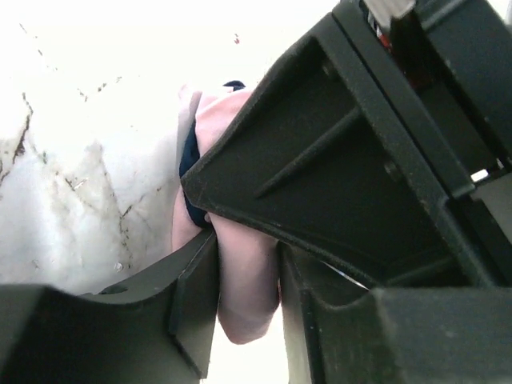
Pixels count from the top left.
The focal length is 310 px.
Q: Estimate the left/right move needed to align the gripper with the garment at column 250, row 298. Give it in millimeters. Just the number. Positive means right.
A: +3
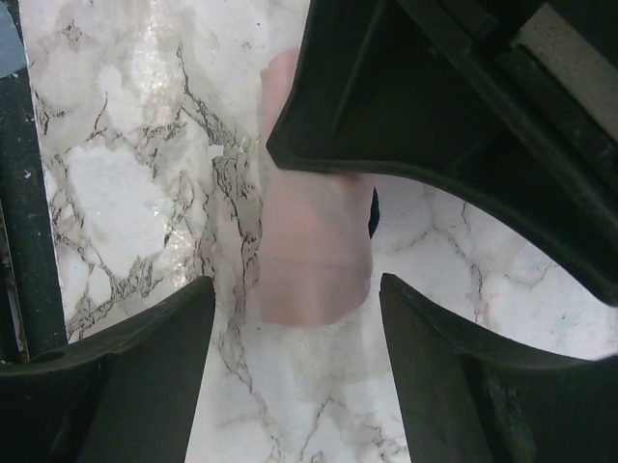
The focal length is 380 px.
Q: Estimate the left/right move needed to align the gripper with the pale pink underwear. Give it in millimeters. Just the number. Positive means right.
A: +7
